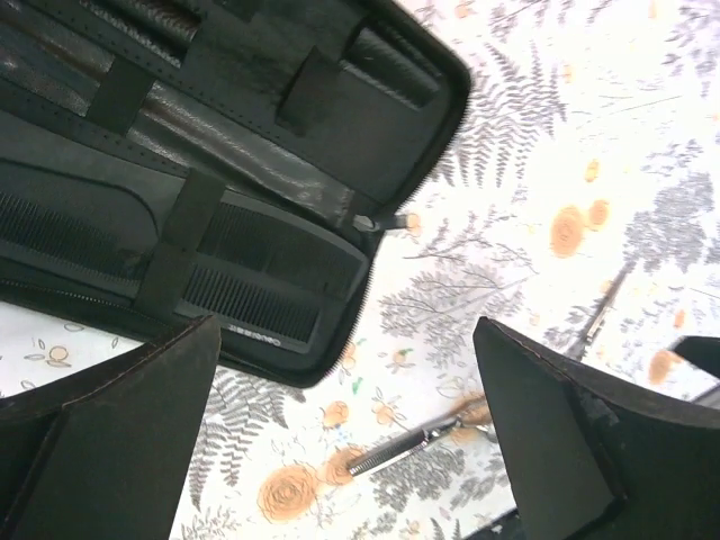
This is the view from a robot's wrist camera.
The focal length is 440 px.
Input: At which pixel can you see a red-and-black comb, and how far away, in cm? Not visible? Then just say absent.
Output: absent
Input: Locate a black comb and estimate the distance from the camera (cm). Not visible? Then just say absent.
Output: (248,287), 23.9 cm
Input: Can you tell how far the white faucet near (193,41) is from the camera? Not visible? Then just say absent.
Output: absent
